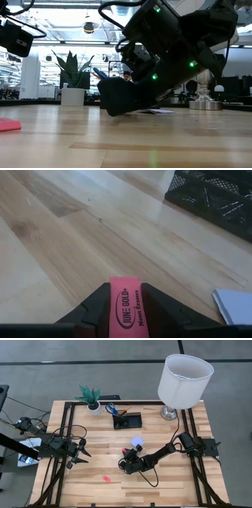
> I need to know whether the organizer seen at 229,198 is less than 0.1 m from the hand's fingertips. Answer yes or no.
No.
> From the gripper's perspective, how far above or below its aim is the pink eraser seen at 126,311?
0.003 m down.
